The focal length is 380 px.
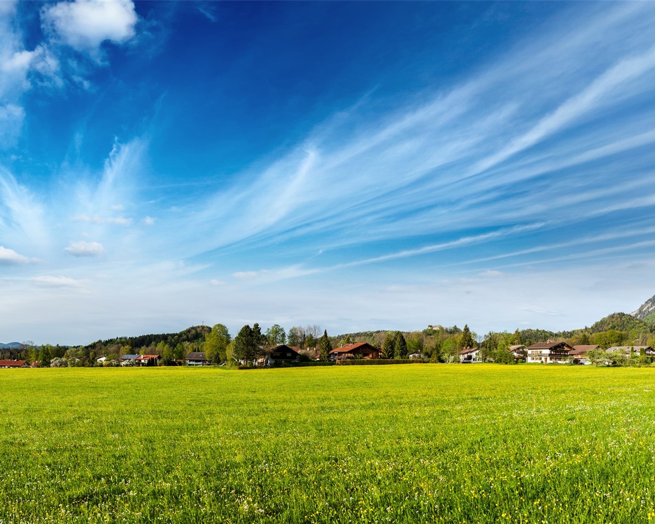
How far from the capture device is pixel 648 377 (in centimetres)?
5734

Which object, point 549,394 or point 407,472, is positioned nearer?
point 407,472

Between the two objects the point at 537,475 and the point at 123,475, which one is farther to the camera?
the point at 123,475

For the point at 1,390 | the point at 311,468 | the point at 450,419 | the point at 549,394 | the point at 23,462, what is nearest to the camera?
the point at 311,468

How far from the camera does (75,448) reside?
56.7 feet

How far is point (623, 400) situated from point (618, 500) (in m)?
22.5

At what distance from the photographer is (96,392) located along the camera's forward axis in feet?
155

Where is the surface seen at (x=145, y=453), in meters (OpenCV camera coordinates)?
(-7.27, 7.62, 15.22)

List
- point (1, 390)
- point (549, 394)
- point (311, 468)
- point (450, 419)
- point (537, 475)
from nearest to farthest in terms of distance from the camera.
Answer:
point (537, 475) < point (311, 468) < point (450, 419) < point (549, 394) < point (1, 390)

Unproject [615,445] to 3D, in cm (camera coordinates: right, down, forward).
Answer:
(850, 541, 1127)

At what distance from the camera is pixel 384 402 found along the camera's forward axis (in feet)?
101

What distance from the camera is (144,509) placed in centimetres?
902

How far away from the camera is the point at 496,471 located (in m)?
9.50

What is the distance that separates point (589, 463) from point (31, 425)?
3034 centimetres

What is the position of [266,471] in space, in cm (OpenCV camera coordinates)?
(-182, 628, 1144)

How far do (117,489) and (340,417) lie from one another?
14266 mm

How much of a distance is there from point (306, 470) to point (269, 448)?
4079mm

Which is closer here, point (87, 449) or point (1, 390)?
point (87, 449)

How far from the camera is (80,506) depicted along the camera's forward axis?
961 cm

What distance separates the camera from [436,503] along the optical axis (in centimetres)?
786

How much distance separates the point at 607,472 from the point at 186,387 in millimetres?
52501

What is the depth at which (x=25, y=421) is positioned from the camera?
1039 inches

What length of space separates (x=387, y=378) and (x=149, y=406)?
42.5m
